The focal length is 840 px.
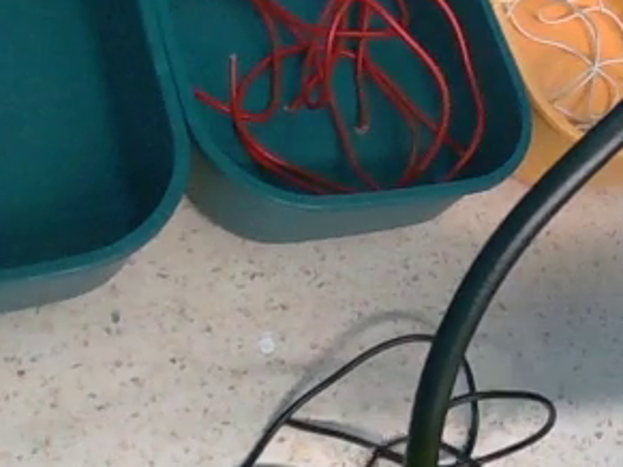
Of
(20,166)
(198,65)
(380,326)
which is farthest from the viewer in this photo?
(198,65)

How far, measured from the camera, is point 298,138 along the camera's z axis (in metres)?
0.412

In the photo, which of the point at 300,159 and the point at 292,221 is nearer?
the point at 292,221

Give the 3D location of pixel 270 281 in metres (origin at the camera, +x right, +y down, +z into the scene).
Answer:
(-0.017, 0.022, 0.378)

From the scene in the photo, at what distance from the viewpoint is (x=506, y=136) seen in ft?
1.259

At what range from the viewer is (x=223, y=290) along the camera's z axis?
1.210ft

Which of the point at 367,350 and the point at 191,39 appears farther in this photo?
the point at 191,39

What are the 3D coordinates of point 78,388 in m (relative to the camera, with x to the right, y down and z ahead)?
(-0.089, 0.060, 0.334)

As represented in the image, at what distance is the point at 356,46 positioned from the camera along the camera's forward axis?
44.6 centimetres

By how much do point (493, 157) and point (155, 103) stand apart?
157 millimetres

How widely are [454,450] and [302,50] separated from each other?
0.214 m

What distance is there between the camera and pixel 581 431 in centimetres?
39.3

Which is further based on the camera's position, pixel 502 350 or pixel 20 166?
pixel 502 350

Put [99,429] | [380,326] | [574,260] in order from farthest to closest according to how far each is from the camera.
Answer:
[574,260]
[380,326]
[99,429]

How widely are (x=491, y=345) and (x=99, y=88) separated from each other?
217mm

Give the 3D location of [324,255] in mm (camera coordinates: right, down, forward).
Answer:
(7, 10, 392)

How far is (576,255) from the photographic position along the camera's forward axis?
0.439 meters

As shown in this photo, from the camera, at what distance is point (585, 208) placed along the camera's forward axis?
456 mm

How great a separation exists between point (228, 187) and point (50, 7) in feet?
0.456

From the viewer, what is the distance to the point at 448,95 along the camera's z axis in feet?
1.372

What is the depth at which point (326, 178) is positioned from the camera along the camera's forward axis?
1.315 feet

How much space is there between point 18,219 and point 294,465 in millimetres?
150

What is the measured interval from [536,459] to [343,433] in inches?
3.79
